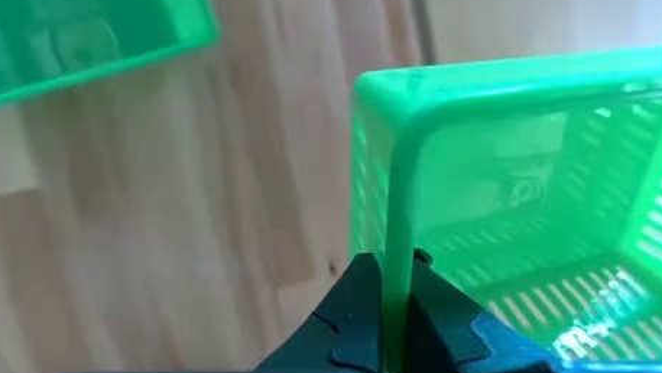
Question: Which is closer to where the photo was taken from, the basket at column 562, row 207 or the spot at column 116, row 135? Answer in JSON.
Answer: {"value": "basket at column 562, row 207"}

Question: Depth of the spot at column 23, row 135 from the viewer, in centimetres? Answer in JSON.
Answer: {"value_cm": 29.8}

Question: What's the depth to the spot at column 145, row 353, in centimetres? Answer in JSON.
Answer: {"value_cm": 33.6}

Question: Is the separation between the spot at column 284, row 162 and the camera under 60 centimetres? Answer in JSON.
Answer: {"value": true}

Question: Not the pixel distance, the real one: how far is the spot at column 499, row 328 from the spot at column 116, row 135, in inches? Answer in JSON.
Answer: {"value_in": 12.1}

